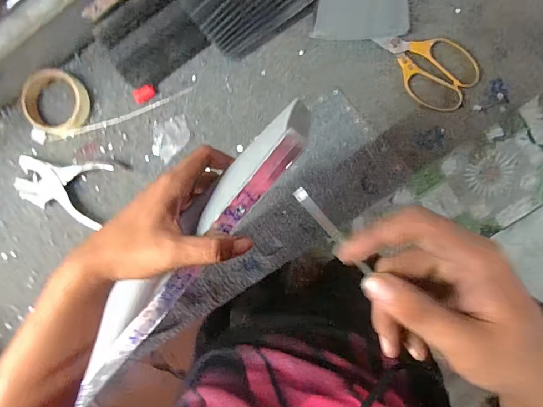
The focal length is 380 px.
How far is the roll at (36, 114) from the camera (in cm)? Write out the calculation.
Edges: (20, 103), (91, 103)
Physical span across the line of sight ≈ 10.1 cm
Span in the image = 91 - 20 = 71 px
Distance from the camera = focal length · physical span / span in the image = 380 · 10.1 / 71 = 54.1 cm
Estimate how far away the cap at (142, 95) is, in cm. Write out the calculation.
Edges: (133, 99), (155, 88)
Physical span across the line of sight ≈ 3.4 cm
Span in the image = √((155 - 133)² + (99 - 88)²) = 25 px
Distance from the camera = focal length · physical span / span in the image = 380 · 3.4 / 25 = 51.7 cm
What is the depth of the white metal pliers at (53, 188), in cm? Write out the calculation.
Edges: (19, 157), (100, 228)
Physical span across the line of sight ≈ 15.5 cm
Span in the image = √((100 - 19)² + (228 - 157)²) = 108 px
Distance from the camera = focal length · physical span / span in the image = 380 · 15.5 / 108 = 54.5 cm
